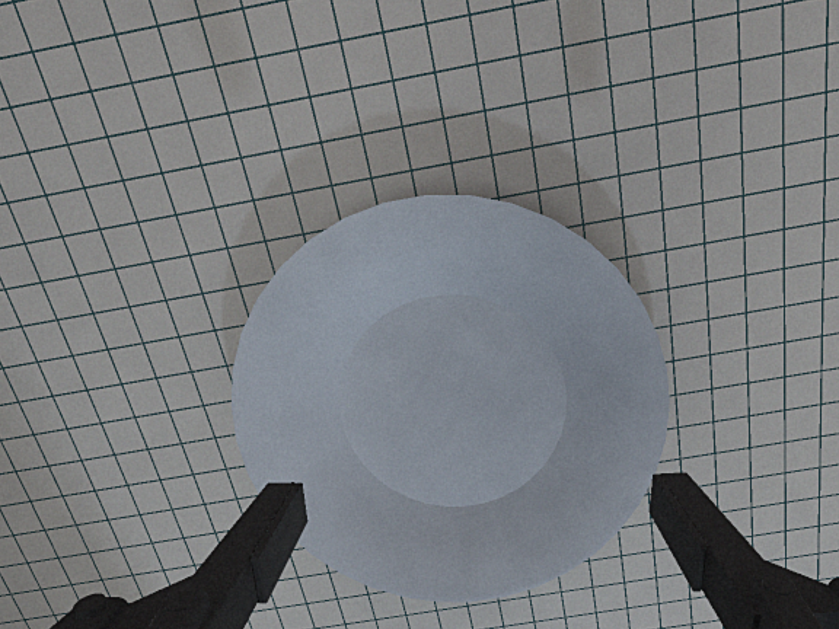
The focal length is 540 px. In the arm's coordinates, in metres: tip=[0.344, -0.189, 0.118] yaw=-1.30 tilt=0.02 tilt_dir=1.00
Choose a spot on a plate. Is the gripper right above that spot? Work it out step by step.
Plate: at (452, 396)
Going straight down, the gripper lands at: (478, 395)
Offset right in the picture ≈ -0.010 m
Offset up in the picture ≈ 0.000 m
Picture right, in the arm's axes = (cos(yaw), sin(yaw)) = (cos(-1.30), sin(-1.30)) = (0.267, -0.964)
Picture up, in the arm's axes = (-sin(yaw), cos(yaw)) = (0.964, 0.267)
Move = offset right · picture right + offset up · picture up = -0.010 · (0.267, -0.964) + 0.000 · (0.964, 0.267) = (-0.003, 0.010) m
New position = tip + move = (0.344, -0.189) + (-0.003, 0.010) = (0.341, -0.179) m
Length of the move = √((-0.003)² + 0.010²) = 0.010 m
Lined up (within 0.02 m)? 0.010 < 0.02, so yes
